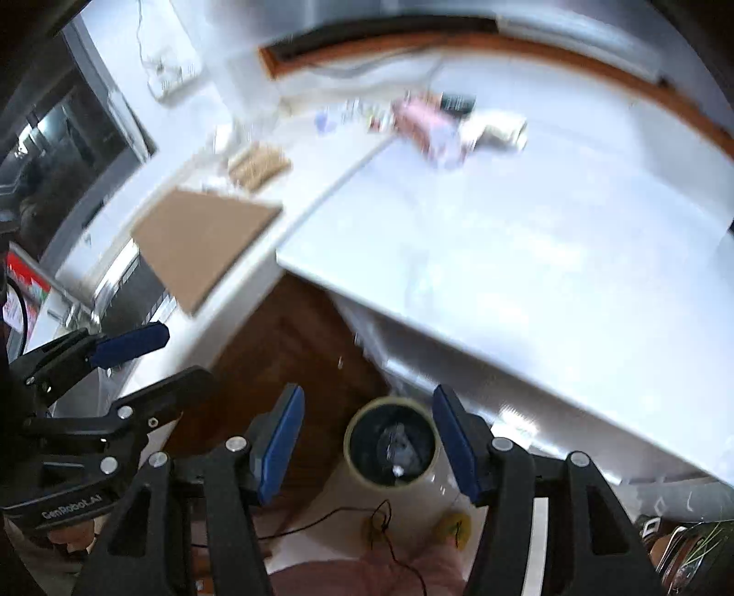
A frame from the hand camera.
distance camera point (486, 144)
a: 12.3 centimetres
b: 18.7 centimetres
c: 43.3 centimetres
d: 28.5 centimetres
d
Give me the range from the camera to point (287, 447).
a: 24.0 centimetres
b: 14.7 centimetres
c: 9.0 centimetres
c
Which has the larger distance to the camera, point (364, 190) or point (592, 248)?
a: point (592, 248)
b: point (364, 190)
b
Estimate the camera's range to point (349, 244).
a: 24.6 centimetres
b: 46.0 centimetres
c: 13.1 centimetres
a
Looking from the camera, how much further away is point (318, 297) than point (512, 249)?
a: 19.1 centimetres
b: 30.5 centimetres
a
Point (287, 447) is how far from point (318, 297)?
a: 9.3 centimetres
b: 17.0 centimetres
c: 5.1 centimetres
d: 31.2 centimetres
d
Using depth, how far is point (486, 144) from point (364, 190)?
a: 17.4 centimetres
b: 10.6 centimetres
a
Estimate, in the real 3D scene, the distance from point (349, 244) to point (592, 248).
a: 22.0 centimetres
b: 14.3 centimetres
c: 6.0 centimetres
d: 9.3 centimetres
a
